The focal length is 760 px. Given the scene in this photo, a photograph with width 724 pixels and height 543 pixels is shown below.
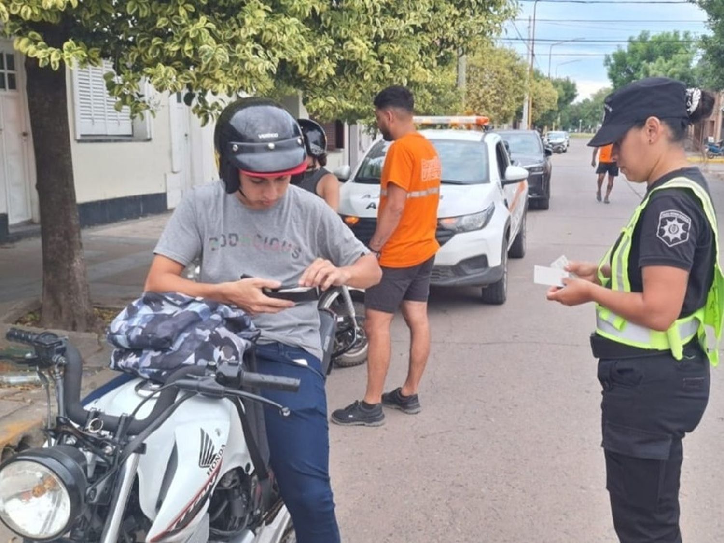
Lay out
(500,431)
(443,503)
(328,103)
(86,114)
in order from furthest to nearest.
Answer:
1. (86,114)
2. (328,103)
3. (500,431)
4. (443,503)

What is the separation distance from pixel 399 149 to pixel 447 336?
8.24ft

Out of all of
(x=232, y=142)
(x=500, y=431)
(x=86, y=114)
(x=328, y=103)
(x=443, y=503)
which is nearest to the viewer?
(x=232, y=142)

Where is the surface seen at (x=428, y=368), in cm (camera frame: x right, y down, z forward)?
(53, 76, 595)

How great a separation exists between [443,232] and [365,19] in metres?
2.25

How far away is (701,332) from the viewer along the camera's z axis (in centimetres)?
242

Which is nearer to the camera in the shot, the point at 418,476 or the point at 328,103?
the point at 418,476

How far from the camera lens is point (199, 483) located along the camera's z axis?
1974 mm

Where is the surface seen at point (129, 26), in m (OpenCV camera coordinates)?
(-1.46, -1.54, 4.75)

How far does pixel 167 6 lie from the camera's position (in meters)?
4.45

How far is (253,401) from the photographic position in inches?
89.4

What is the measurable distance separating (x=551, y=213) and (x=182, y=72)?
1283 centimetres

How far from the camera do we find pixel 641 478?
2.42 m

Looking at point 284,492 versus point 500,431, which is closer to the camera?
point 284,492

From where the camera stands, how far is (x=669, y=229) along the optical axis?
2.22 m

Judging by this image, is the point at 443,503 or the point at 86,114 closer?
the point at 443,503

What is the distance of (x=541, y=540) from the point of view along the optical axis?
11.5 feet

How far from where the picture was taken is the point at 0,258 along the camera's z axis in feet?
30.3

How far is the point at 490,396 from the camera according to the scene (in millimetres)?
5344

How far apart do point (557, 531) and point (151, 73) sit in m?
3.38

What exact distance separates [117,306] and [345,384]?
2.47 m

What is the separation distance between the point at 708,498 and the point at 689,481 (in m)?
0.20

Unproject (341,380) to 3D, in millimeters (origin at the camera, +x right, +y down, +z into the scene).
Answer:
(-154, 813, 5660)
